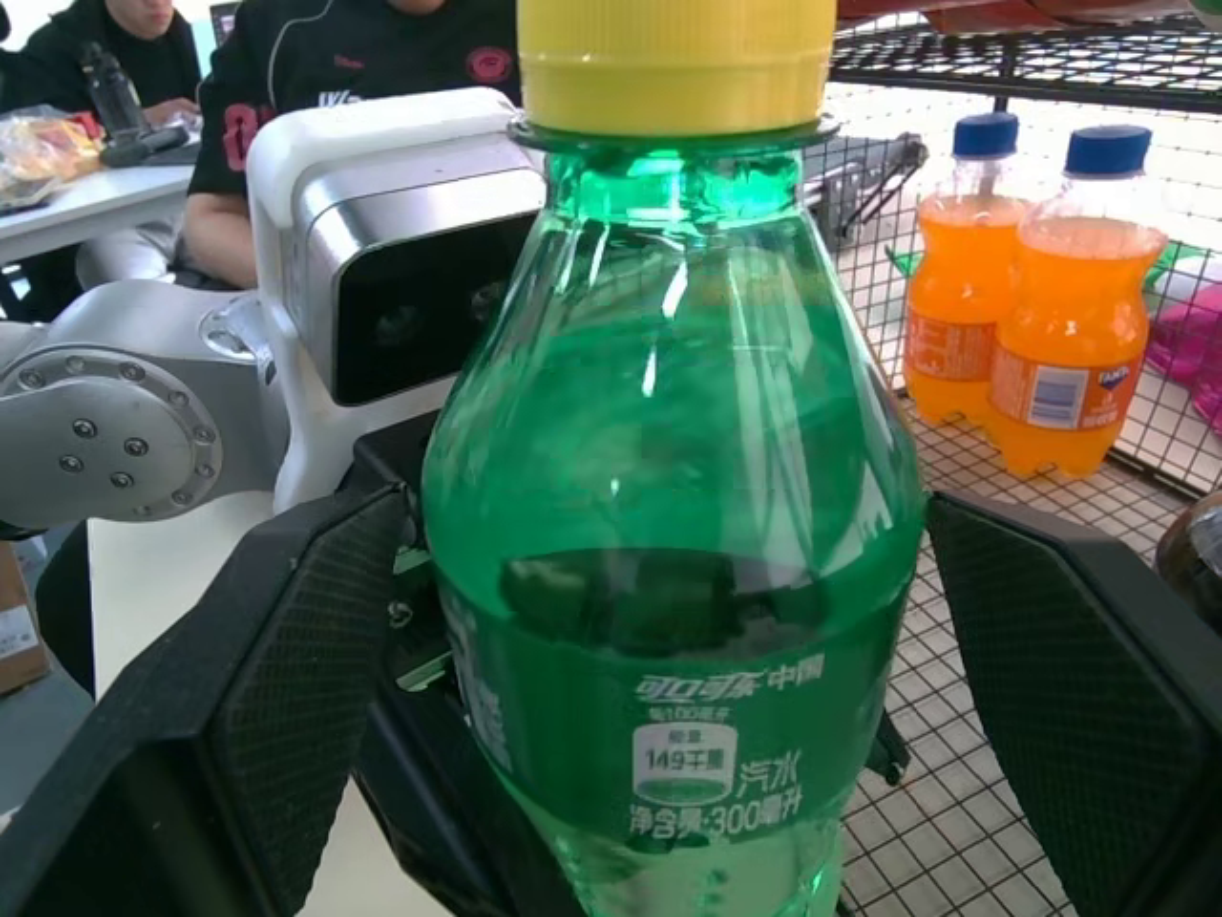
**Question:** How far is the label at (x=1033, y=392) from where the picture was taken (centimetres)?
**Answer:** 35.7 centimetres

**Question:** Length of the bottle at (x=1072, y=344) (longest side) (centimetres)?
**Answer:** 15.6 centimetres

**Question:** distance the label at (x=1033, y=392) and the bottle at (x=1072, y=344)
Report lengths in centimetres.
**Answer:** 2.8 centimetres

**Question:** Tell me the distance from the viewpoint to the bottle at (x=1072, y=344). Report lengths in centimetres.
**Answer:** 33.9 centimetres

